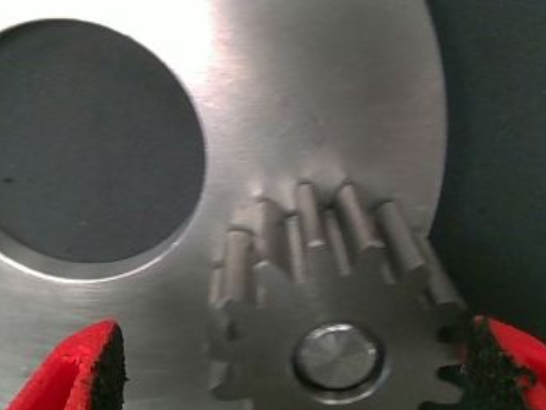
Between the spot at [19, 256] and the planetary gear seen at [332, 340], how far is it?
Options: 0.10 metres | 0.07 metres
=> 0.07 metres
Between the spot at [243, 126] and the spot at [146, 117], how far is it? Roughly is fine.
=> 0.02 metres
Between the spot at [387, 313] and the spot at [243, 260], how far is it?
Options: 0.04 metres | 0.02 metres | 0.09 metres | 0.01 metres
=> 0.02 metres
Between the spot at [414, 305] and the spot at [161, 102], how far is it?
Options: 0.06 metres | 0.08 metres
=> 0.06 metres
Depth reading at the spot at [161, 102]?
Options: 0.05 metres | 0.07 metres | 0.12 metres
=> 0.12 metres
